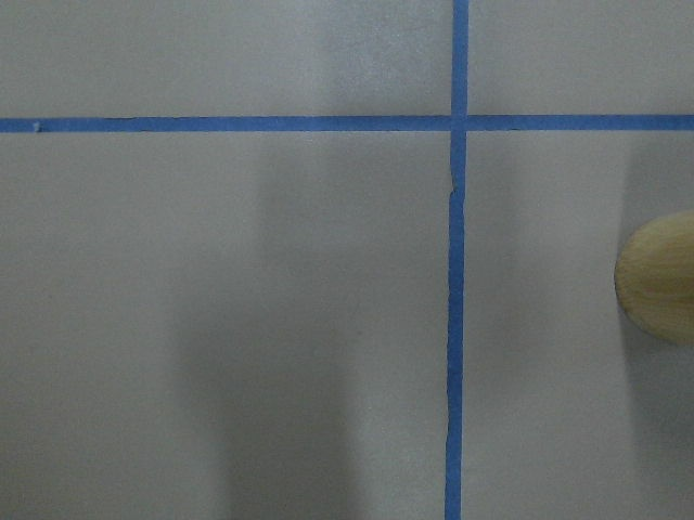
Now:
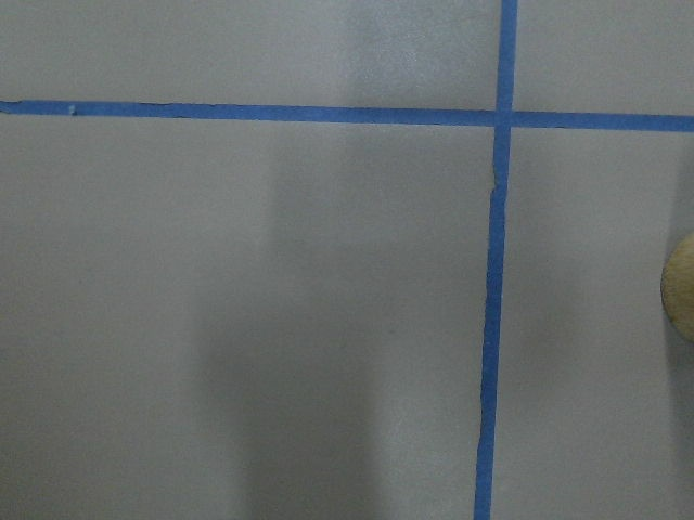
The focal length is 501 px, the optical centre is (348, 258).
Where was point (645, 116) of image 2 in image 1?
[594, 116]
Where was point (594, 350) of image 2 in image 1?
[554, 343]
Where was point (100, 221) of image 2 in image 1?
[68, 236]
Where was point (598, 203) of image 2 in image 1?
[551, 201]
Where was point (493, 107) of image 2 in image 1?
[449, 112]
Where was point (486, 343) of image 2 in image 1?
[450, 341]
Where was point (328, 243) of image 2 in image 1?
[294, 249]
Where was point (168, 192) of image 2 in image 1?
[135, 204]
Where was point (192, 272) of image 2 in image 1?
[162, 282]
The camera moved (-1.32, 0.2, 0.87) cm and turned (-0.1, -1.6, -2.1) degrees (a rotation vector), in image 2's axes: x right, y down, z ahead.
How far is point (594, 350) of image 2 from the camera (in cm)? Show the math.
Same point in image 1: (554, 343)
Lens distortion: small
Without the rotation = (554, 343) rotated by (0.1, 1.6, 2.1) degrees = (567, 351)
Shift in x = 567 - 594 = -27 px
Pixels from centre = 567 - 348 = 219 px
Depth = (focal length * move right - pixels from centre * move ahead) / shift = (501 * (-1.32) - 219 * 0.87) / (-27) = (-661.32 - 190.53) / (-27) = -851.85 / (-27) = 31.6 cm
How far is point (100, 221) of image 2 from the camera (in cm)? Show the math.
Same point in image 1: (68, 236)
Lens distortion: small
Without the rotation = (68, 236) rotated by (0.1, 1.6, 2.1) degrees = (87, 226)
Shift in x = 87 - 100 = -13 px
Pixels from centre = 87 - 348 = -261 px
Depth = (focal length * move right - pixels from centre * move ahead) / shift = (501 * (-1.32) - (-261) * 0.87) / (-13) = (-661.32 - (-227.07)) / (-13) = -434.25 / (-13) = 33.4 cm
